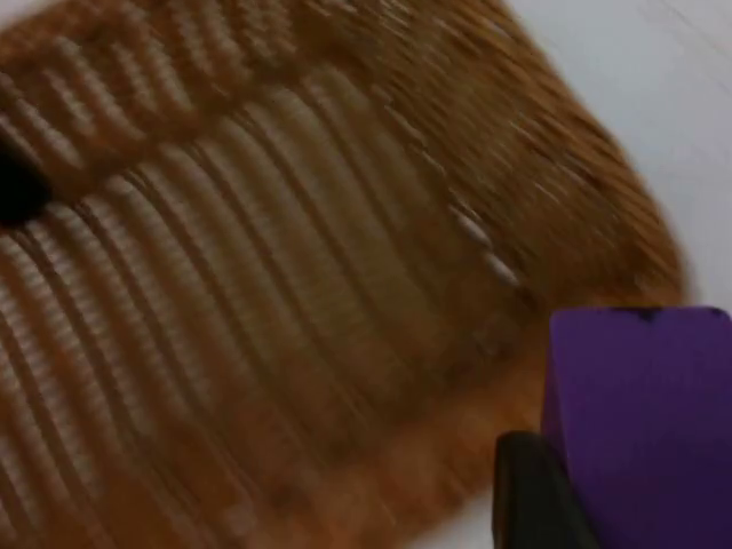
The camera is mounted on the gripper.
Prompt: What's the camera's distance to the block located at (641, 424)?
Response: 4.1 inches

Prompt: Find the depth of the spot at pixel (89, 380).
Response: 14.7 inches

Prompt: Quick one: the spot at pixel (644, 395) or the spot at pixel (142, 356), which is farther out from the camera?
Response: the spot at pixel (142, 356)

